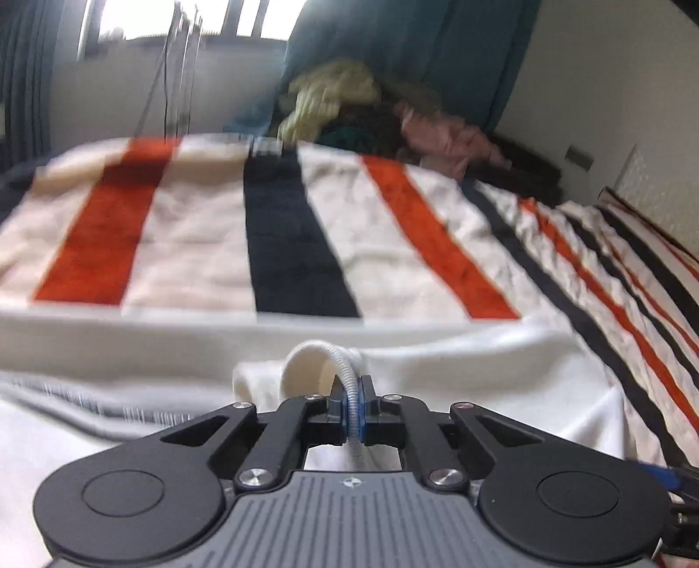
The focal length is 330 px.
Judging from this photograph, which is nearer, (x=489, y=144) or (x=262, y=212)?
(x=262, y=212)

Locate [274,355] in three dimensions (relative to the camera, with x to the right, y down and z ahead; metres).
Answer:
(-0.052, 0.030, 0.211)

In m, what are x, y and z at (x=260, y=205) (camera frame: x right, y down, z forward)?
(-0.117, -0.129, 0.386)

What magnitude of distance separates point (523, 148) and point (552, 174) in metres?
0.272

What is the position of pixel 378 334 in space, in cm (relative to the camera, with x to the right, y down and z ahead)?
(1.8, 1.8, 23.7)

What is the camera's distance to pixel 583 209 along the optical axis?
789 millimetres

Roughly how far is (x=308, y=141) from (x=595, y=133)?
148.2cm

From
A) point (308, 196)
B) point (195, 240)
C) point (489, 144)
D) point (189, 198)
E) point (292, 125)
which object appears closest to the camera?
point (195, 240)

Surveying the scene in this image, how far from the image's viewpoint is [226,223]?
0.340 m

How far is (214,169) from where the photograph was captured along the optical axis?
0.408m

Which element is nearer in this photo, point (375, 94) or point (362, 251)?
point (362, 251)

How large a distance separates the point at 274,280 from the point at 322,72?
134.5 cm

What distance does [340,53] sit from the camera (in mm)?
1215

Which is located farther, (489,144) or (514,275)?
(489,144)

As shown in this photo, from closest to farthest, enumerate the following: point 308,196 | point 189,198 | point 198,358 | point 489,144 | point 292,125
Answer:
point 198,358, point 189,198, point 308,196, point 292,125, point 489,144

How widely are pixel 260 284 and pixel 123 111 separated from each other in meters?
1.525

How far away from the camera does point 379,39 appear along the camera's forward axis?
122.1 cm

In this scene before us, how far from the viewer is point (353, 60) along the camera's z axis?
49.54 inches

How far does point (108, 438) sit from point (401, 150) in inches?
53.22

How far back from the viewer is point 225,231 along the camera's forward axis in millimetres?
330

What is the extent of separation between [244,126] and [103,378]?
53.43 inches

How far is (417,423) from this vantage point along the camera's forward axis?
0.287ft

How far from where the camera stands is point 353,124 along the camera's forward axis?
1142 millimetres
